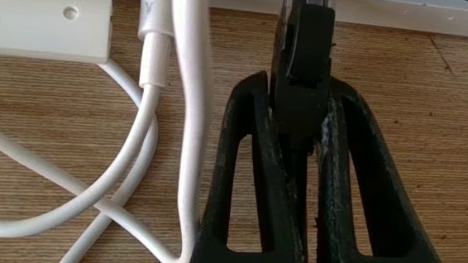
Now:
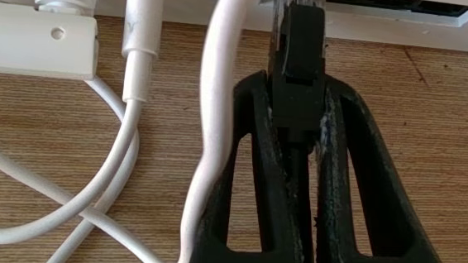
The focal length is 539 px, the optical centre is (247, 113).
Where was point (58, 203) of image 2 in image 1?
[71, 195]
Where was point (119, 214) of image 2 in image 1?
[135, 207]
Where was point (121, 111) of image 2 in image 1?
[137, 97]
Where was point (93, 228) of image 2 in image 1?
[109, 222]
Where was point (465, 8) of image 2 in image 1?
out of view
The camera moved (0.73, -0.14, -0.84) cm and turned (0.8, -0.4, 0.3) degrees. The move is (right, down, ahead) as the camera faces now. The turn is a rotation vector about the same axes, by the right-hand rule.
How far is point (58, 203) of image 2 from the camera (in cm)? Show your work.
In image 1: (71, 195)
Lens distortion: small
Without the rotation = (71, 195) rotated by (-0.8, 0.4, -0.3) degrees = (75, 203)
Parallax in x = 75 - 58 = 17 px
Pixels from centre = 75 - 247 = -172 px
Depth = (focal length * move right - pixels from centre * move ahead) / parallax = (539 * 0.73 - (-172) * (-0.84)) / 17 = (393.47 - 144.48) / 17 = 248.99 / 17 = 14.6 cm
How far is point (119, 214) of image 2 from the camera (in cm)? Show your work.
In image 1: (135, 207)
Lens distortion: small
Without the rotation = (135, 207) rotated by (-0.8, 0.4, -0.3) degrees = (139, 215)
Parallax in x = 139 - 119 = 20 px
Pixels from centre = 139 - 247 = -108 px
Depth = (focal length * move right - pixels from centre * move ahead) / parallax = (539 * 0.73 - (-108) * (-0.84)) / 20 = (393.47 - 90.72) / 20 = 302.75 / 20 = 15.1 cm
